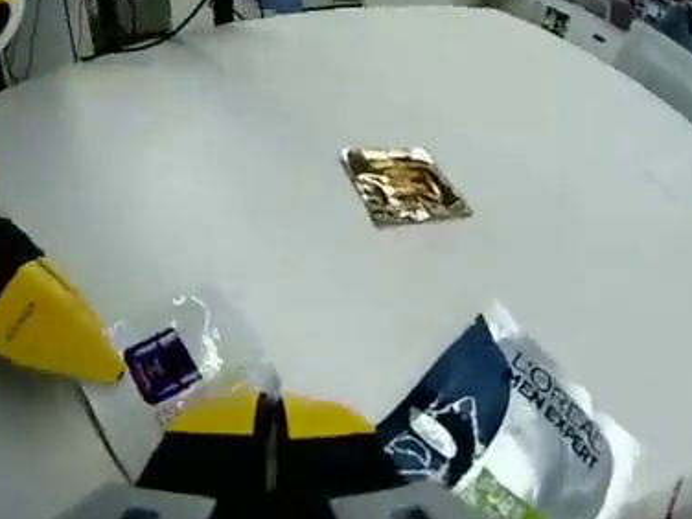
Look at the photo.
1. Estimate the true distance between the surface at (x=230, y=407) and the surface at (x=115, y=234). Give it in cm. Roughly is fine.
12
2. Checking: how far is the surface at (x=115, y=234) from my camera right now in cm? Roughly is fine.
17
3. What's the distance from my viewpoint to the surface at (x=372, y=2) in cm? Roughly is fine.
240
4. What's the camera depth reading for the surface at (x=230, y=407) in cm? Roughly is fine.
9
